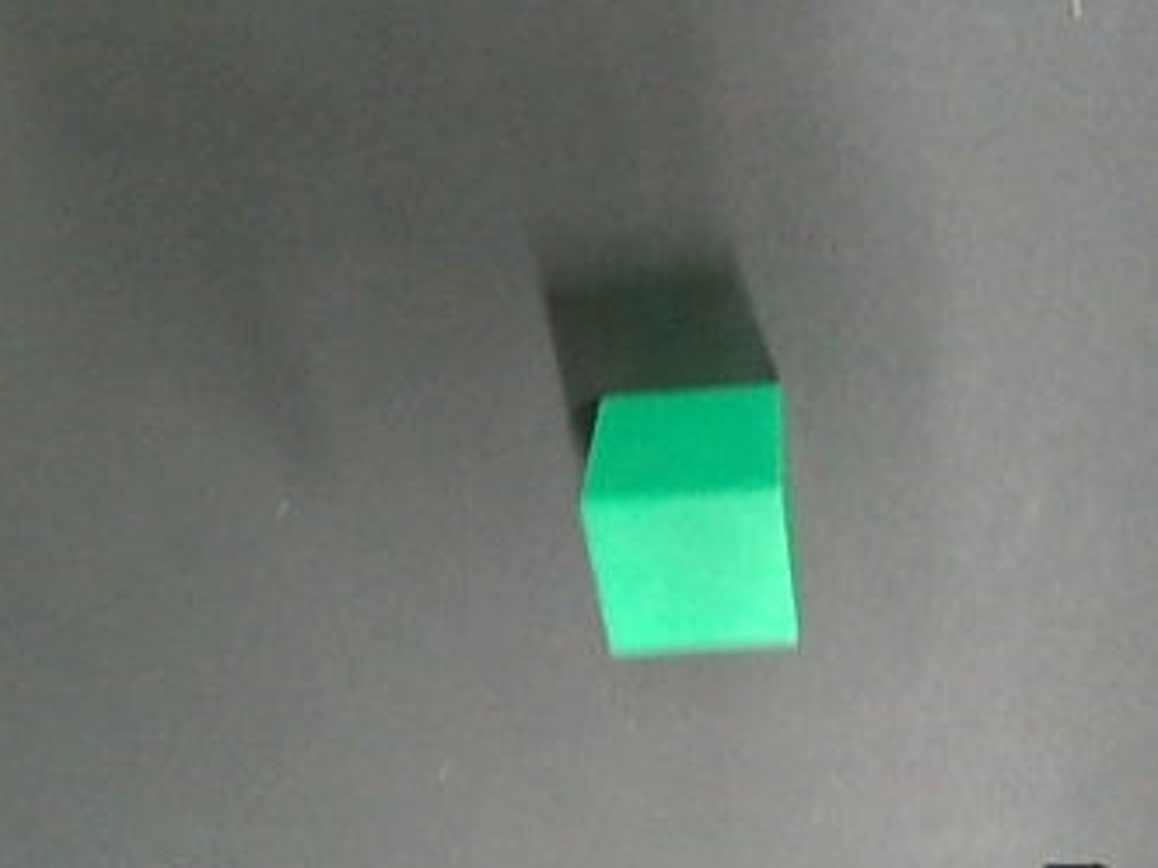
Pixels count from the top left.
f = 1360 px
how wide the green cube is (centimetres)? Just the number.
3.5

